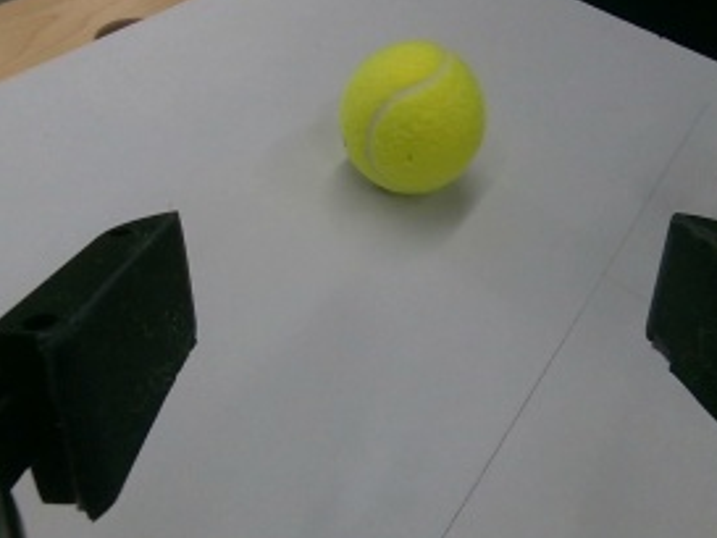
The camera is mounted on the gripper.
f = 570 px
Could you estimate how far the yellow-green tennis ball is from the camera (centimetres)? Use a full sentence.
Relative to the camera, the yellow-green tennis ball sits at a depth of 23.3 cm.
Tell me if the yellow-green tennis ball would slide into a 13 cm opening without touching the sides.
Yes.
